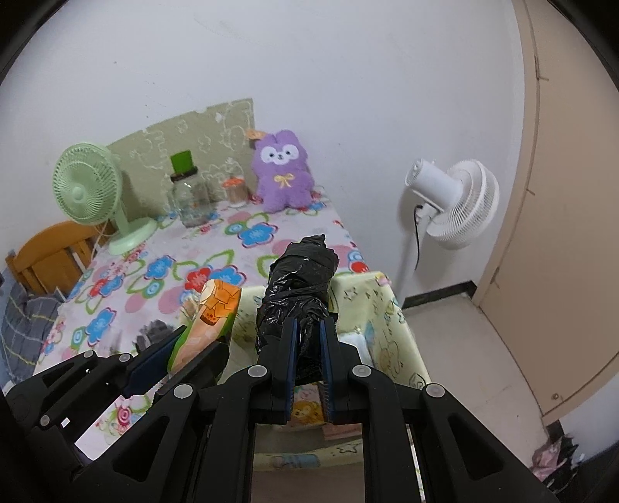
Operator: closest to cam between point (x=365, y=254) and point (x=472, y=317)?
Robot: point (x=365, y=254)
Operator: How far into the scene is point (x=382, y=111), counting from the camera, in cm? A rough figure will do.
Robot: 56
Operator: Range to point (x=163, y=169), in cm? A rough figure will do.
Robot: 56
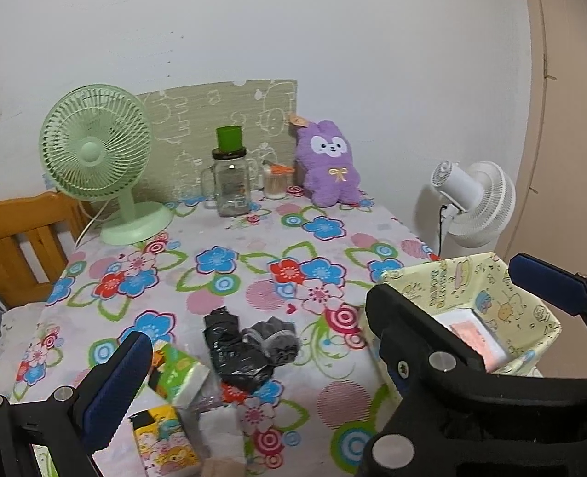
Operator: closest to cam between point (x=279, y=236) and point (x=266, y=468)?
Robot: point (x=266, y=468)
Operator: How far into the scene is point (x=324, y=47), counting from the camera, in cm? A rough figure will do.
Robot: 59
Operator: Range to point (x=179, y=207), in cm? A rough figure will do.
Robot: 64
